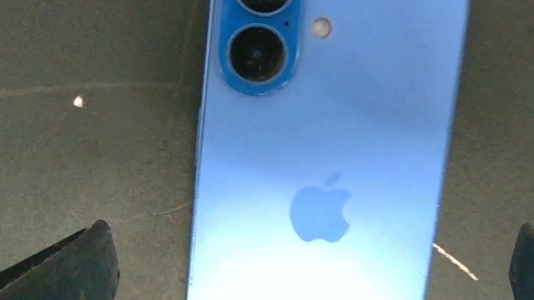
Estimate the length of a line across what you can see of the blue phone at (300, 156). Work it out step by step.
Actual span ≈ 7.1 cm
Edge pixels: (196, 146), (445, 170)
Apparent span = √((445 − 196)² + (170 − 146)²) = 250 px
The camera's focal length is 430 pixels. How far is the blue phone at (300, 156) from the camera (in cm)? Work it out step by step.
Depth = focal length × actual span ÷ apparent span = 430 × 7.1 ÷ 250 = 12.2 cm
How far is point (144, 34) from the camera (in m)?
0.118
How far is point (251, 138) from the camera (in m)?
0.118
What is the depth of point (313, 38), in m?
0.116
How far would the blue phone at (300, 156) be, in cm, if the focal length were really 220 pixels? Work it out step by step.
Depth = focal length × actual span ÷ apparent span = 220 × 7.1 ÷ 250 = 6.2 cm
